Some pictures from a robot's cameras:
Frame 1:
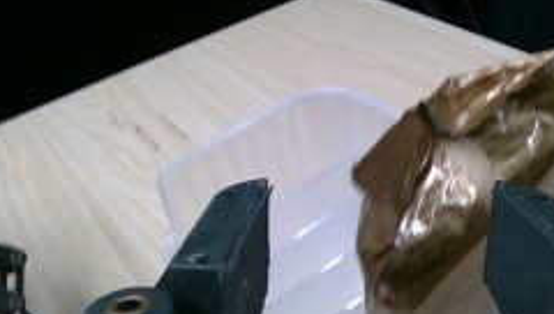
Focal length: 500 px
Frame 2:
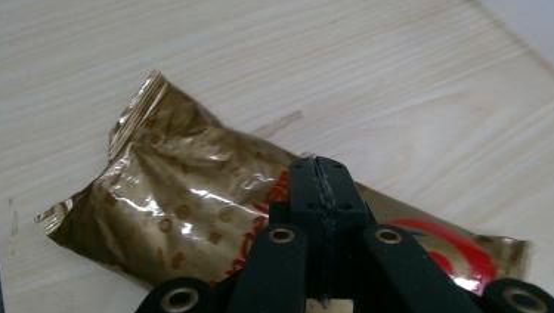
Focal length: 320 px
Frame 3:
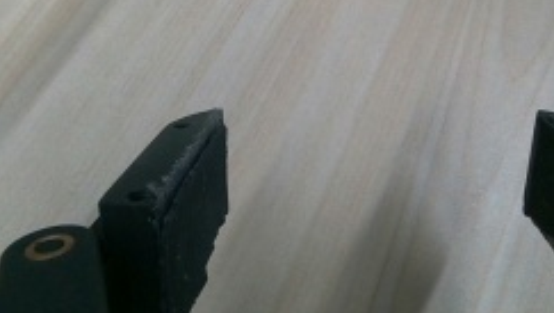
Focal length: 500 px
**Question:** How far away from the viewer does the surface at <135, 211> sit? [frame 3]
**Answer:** ~6.6 centimeters

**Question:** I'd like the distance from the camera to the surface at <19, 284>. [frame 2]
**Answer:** ~15.5 centimeters

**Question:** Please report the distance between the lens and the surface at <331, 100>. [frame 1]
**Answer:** ~31.0 centimeters

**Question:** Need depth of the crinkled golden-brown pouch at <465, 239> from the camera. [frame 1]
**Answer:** ~12.9 centimeters

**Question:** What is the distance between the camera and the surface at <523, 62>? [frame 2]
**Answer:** ~20.2 centimeters

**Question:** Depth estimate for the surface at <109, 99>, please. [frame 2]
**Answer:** ~19.9 centimeters

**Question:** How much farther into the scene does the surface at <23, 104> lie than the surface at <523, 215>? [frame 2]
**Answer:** ~4.2 centimeters

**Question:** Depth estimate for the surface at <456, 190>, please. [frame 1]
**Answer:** ~13.1 centimeters

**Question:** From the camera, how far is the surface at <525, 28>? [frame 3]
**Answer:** ~14.5 centimeters

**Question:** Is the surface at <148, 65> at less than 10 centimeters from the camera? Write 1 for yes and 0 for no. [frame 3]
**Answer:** 0

